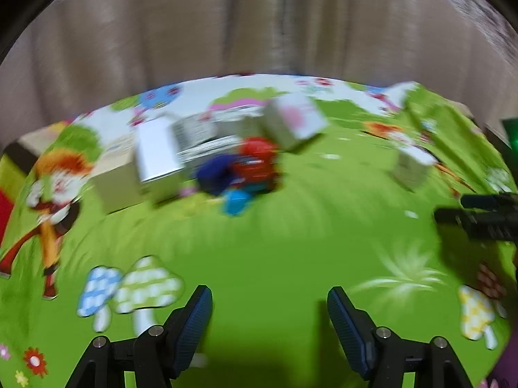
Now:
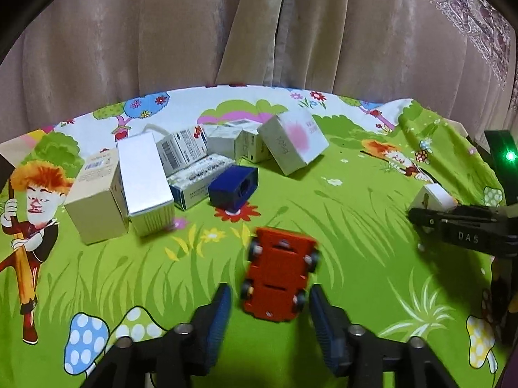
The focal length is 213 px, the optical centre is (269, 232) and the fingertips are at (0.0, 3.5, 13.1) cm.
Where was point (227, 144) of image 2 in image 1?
[232, 126]
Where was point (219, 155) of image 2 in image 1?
[225, 135]
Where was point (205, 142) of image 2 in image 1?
[213, 125]
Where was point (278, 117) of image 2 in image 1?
[276, 100]
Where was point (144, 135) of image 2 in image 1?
[158, 119]
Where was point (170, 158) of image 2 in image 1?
[181, 138]
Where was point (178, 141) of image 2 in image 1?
[189, 124]
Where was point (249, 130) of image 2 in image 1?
[253, 114]
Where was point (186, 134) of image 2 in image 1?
[196, 118]
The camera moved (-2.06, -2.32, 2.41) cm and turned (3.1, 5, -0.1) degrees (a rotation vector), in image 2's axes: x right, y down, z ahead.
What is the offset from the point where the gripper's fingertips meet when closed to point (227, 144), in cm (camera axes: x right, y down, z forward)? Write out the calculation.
Match in image 1: (232, 126)
Lens distortion: too large to triangulate
Depth by eye ≈ 21.6 cm
Right of the camera ≈ -4.6 cm
Down from the camera ≈ -9.6 cm
Offset = (right, down, depth) − fingertips = (-4.6, -9.6, 21.6) − (0.0, 3.5, 13.1) = (-4.6, -13.1, 8.5) cm
Would the fingertips close on that exact spot? no
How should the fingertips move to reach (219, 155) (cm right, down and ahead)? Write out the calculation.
Match in image 1: (225, 135)
Lens distortion: too large to triangulate
Depth by eye ≈ 22.1 cm
Right of the camera ≈ -5.6 cm
Down from the camera ≈ -8.6 cm
Offset = (right, down, depth) − fingertips = (-5.6, -8.6, 22.1) − (0.0, 3.5, 13.1) = (-5.6, -12.1, 9.0) cm
Would the fingertips close on that exact spot? no
